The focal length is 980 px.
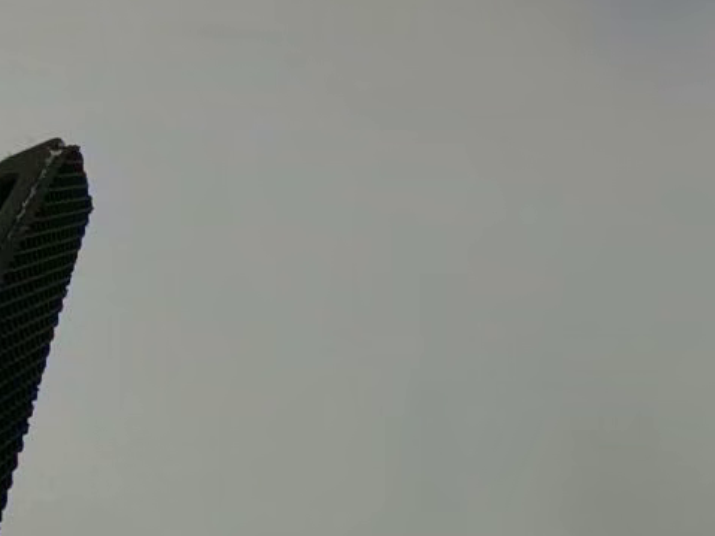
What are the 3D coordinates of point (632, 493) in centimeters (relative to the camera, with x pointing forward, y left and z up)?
(25.0, -7.0, -5.7)

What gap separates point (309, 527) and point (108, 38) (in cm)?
26.4

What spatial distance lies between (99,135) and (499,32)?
179 millimetres

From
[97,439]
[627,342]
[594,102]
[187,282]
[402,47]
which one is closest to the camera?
[97,439]

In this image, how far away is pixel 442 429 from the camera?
267 mm

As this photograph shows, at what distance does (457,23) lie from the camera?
431mm

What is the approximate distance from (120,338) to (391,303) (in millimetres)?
82

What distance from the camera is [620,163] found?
354 millimetres

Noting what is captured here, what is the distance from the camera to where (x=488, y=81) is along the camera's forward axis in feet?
1.294

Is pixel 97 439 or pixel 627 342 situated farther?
pixel 627 342

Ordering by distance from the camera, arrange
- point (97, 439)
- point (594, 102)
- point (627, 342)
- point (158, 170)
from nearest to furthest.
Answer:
point (97, 439), point (627, 342), point (158, 170), point (594, 102)

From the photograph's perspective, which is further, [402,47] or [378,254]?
[402,47]

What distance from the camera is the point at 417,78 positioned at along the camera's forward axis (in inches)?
15.64

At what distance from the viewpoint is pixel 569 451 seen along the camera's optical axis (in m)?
0.260

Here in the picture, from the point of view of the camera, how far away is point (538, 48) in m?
0.415

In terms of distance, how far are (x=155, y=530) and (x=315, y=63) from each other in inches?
8.84

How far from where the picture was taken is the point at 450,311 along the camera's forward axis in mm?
299

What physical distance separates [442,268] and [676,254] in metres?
0.077

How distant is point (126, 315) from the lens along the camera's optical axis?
301 millimetres

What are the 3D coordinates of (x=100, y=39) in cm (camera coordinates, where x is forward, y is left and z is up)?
(42.6, 11.3, 10.1)

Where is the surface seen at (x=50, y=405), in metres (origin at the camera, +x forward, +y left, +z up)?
(0.276, 0.086, -0.038)

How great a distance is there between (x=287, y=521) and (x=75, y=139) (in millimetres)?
187

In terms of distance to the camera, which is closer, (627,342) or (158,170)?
(627,342)
